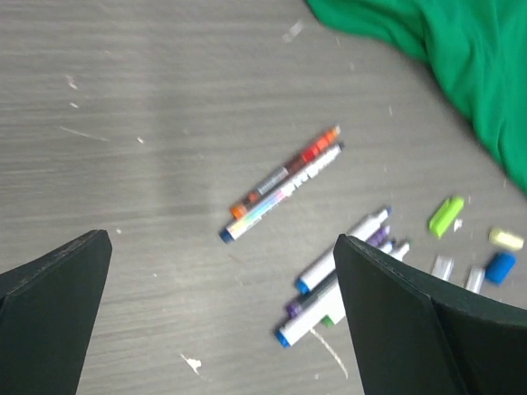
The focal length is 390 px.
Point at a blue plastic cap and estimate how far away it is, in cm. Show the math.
Location: (499, 266)
Opposite edges: (490, 281), (509, 252)
Size in pixels = sqrt((509 - 490)^2 + (281 - 252)^2) = 35 px
Real size: about 3.4 cm
Distance from the camera = focal length * real size / size in pixels = 390 * 3.4 / 35 = 37.9 cm
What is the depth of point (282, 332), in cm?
32.8
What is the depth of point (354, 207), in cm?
35.0
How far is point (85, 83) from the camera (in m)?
0.297
